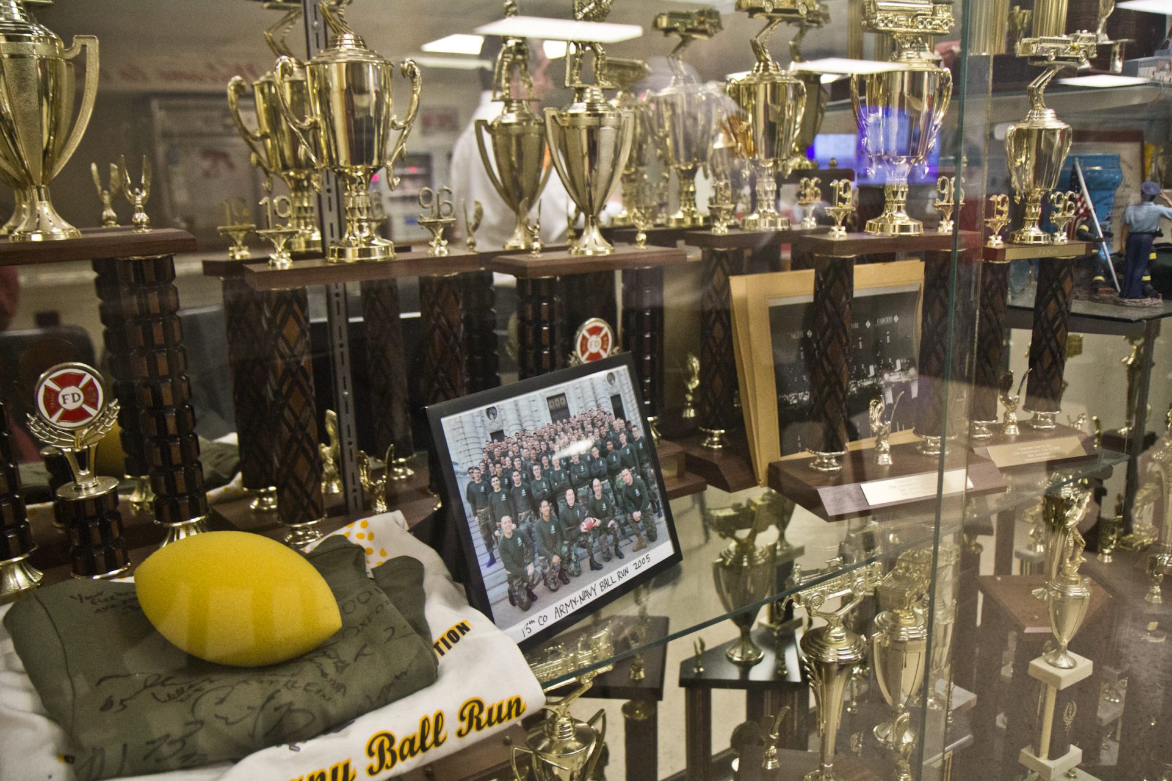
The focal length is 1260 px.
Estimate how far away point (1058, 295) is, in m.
1.743
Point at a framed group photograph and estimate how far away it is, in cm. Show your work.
Location: (553, 496)
Opposite edges: (553, 373), (556, 633)
Size in the image = √((556 − 553)² + (633 − 373)²) = 260 px
Physical size ≈ 28.6 cm
Distance = focal length × physical size / size in the image = 1260 × 28.6 / 260 = 138.6 cm
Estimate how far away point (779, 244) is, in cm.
177.1
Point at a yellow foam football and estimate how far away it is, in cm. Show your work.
Location: (235, 600)
Opposite edges: (135, 578), (341, 619)
Size in the image = √((341 − 135)² + (619 − 578)²) = 210 px
Physical size ≈ 19.4 cm
Distance = focal length × physical size / size in the image = 1260 × 19.4 / 210 = 116.4 cm
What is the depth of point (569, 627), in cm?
137.1
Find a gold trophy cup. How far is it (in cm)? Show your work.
Location: (514, 142)
Opposite edges: (510, 39), (519, 247)
Size in the image = √((519 − 510)² + (247 − 39)²) = 208 px
Physical size ≈ 26.5 cm
Distance = focal length × physical size / size in the image = 1260 × 26.5 / 208 = 160.5 cm
